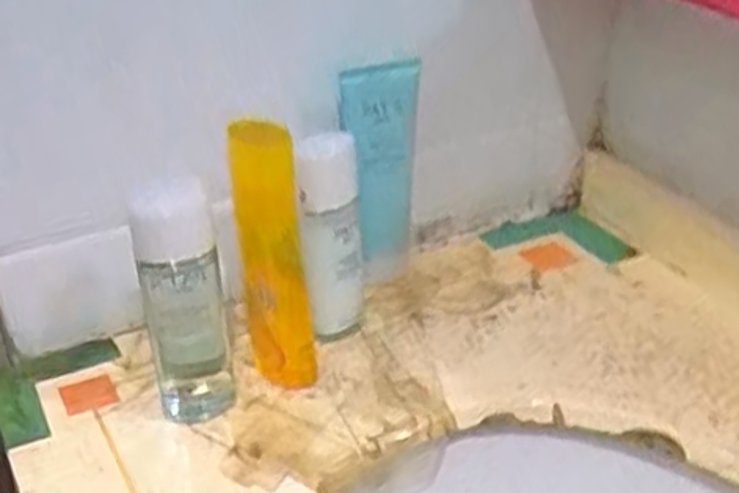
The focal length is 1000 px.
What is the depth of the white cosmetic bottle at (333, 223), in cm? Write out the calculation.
Endpoints: (321, 132), (337, 338)
Physical size ≈ 13.9 cm
Size in the image = √((337 − 321)² + (338 − 132)²) = 207 px
Distance from the camera = focal length × physical size / size in the image = 1000 × 13.9 / 207 = 67.1 cm
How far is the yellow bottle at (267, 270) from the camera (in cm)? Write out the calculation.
Endpoints: (256, 119), (285, 388)
Physical size ≈ 17.4 cm
Size in the image = √((285 − 256)² + (388 − 119)²) = 271 px
Distance from the camera = focal length × physical size / size in the image = 1000 × 17.4 / 271 = 64.2 cm
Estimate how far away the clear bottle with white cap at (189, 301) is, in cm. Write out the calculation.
Endpoints: (162, 180), (204, 422)
Physical size ≈ 15.4 cm
Size in the image = √((204 − 162)² + (422 − 180)²) = 246 px
Distance from the camera = focal length × physical size / size in the image = 1000 × 15.4 / 246 = 62.6 cm
